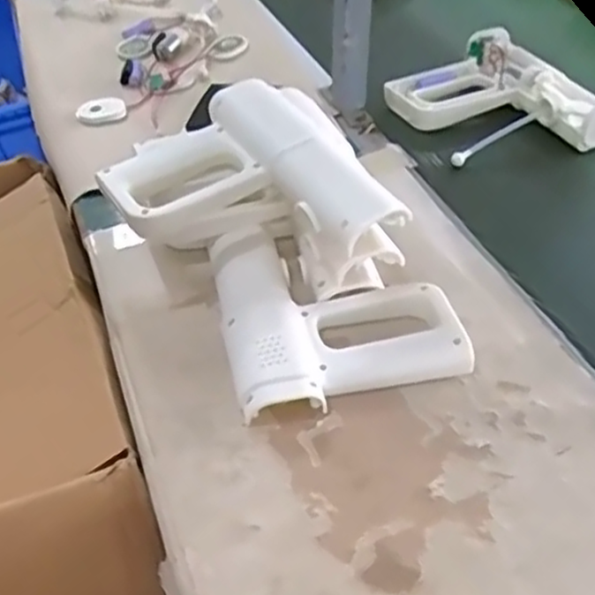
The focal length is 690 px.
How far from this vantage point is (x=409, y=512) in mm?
459

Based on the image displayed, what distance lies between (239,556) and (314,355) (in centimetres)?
16.4

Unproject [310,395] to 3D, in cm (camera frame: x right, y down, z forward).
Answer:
(0.9, 7.3, 50.9)

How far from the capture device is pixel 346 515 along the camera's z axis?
46.2 cm

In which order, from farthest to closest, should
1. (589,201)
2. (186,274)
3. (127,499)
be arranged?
(589,201) > (186,274) > (127,499)

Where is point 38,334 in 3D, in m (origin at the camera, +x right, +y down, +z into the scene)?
(-0.255, 0.036, 0.673)

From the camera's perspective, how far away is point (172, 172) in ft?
1.92

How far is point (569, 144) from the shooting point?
2.482 feet

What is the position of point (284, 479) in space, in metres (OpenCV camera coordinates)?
(-0.009, 0.131, 0.485)

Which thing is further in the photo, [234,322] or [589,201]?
[589,201]

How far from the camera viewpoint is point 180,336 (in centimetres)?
58.0

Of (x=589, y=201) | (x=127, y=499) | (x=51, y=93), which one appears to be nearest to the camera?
(x=127, y=499)

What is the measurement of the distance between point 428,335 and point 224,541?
217 mm

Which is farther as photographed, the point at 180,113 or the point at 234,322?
the point at 180,113

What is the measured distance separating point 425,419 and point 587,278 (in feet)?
1.23

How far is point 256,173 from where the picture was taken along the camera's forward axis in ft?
1.91

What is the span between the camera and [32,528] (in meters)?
0.47

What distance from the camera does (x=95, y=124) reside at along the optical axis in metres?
0.85

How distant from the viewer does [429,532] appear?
1.469ft

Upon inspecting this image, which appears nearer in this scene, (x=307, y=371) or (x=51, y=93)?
(x=307, y=371)

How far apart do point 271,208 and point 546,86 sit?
370 millimetres

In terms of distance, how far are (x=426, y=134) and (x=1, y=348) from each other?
0.52 metres

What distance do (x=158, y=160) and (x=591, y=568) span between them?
0.45 m
